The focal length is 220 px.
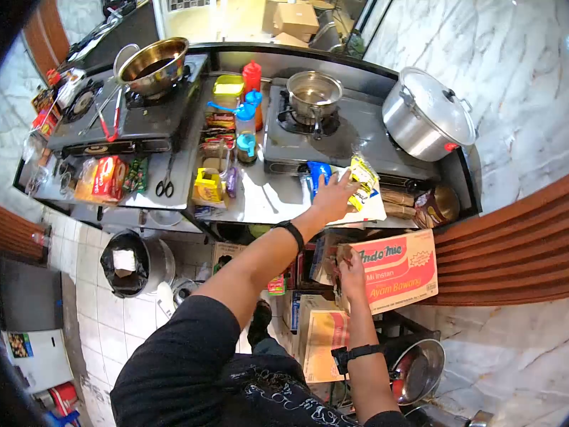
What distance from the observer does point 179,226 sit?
85.5 centimetres

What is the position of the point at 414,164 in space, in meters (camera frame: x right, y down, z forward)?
(0.503, -0.191, 0.724)

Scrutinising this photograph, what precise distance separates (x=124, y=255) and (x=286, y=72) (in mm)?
1042

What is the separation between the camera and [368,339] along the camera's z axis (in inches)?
16.01

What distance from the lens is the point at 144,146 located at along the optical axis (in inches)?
20.98

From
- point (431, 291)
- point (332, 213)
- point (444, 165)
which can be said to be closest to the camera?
point (332, 213)

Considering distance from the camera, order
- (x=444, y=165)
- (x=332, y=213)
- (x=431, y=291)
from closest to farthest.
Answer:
(x=332, y=213), (x=431, y=291), (x=444, y=165)

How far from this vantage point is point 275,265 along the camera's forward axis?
0.365m

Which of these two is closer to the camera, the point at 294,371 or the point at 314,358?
the point at 294,371

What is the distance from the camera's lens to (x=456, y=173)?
65.0 centimetres

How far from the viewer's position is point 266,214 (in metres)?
0.711

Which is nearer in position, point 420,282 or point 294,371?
point 294,371

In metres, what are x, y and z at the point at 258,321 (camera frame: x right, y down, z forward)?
(-0.164, 0.632, 1.167)

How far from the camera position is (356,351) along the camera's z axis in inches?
15.76

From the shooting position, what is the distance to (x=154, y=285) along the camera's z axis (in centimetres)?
103.8

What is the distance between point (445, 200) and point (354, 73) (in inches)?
27.01

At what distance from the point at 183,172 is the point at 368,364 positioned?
687 mm

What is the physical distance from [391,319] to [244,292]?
1.199 meters

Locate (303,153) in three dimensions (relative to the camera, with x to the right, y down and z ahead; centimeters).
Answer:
(5.6, -18.5, 66.2)

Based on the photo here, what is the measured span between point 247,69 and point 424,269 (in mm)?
907

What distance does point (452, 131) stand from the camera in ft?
1.608

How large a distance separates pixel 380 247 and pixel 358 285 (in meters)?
0.192

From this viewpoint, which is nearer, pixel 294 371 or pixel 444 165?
pixel 294 371
